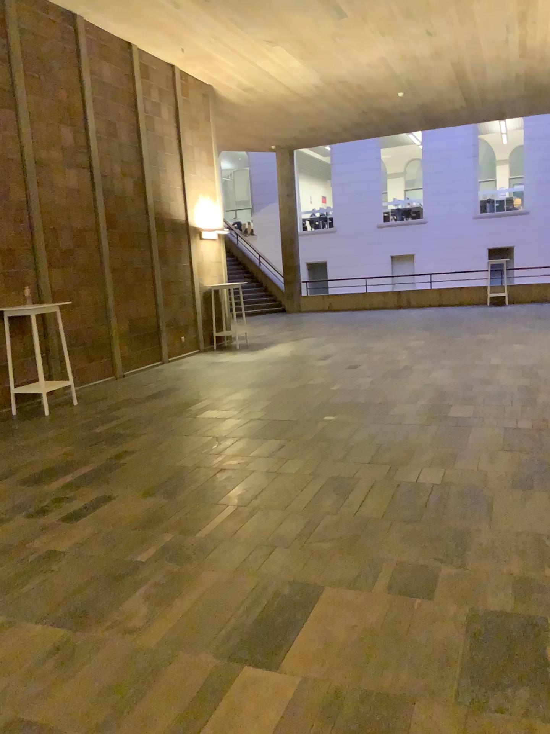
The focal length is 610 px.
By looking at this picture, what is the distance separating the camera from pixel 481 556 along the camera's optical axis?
2.86 m

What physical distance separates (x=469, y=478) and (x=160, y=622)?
2.18 m

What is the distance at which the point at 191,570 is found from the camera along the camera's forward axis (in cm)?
291

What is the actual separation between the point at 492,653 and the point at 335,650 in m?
0.56

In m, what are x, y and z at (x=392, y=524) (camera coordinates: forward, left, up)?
(3.27, -0.64, -0.89)

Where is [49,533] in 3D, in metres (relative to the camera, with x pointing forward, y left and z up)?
(3.44, 1.27, -0.98)

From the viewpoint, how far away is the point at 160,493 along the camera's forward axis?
396 centimetres

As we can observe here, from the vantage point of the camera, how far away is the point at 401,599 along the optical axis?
2553mm

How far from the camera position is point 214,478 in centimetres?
416

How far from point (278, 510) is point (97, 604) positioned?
1216 millimetres

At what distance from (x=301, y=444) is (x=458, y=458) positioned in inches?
47.8

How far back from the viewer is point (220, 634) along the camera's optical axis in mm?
2396

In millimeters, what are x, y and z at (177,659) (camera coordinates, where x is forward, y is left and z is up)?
(2256, 356, -1112)

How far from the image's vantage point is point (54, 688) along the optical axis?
2.14m

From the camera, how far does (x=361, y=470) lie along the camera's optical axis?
414cm

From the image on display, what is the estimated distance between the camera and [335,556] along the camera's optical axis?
2.96 metres
